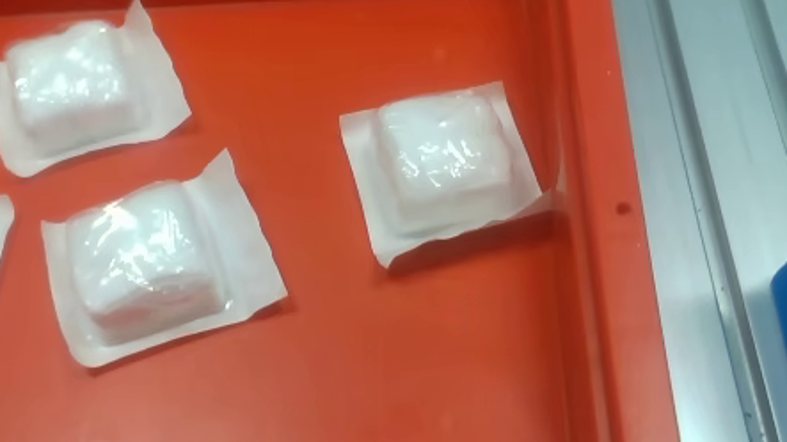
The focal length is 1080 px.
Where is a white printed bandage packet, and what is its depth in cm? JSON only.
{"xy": [155, 267], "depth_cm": 40.3}
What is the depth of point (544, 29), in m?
0.43
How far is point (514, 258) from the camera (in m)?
0.42
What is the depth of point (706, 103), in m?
0.46
